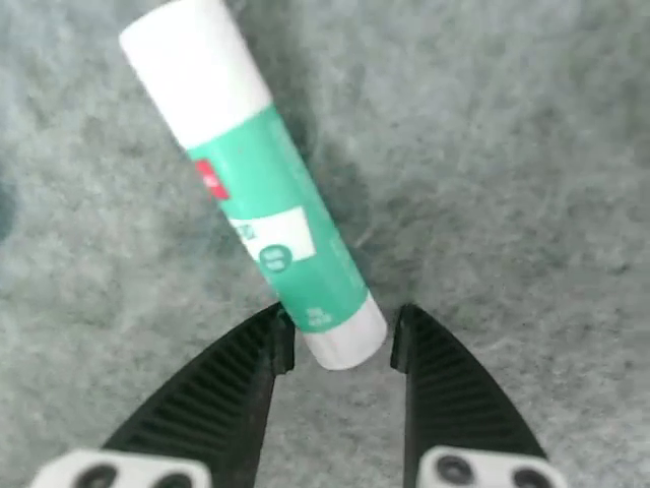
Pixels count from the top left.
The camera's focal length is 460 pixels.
- Work out how far point (x=90, y=103) is from the camera's viewpoint. Tell me briefly.
- Measured from the camera, point (x=90, y=103) is 10.5 cm away.
- In this picture, how far from the camera is point (x=94, y=290)? Tell me briefly.
- Seen from the camera, point (x=94, y=290) lies at a depth of 12.8 cm.
- Of point (x=87, y=23) and point (x=574, y=404), which sits deeper in the scene? Tell me briefly.
- Between point (x=87, y=23) and point (x=574, y=404), the one lying at greater depth is point (x=574, y=404).
- From where this photo was taken, how far away is point (x=152, y=372)? Tell me briefly.
- Measured from the camera, point (x=152, y=372) is 14.0 cm away.
- How distant is point (x=450, y=258) from point (x=87, y=23)? Tell me briefly.
- The distance of point (x=87, y=23) from point (x=450, y=258) is about 9.8 cm.
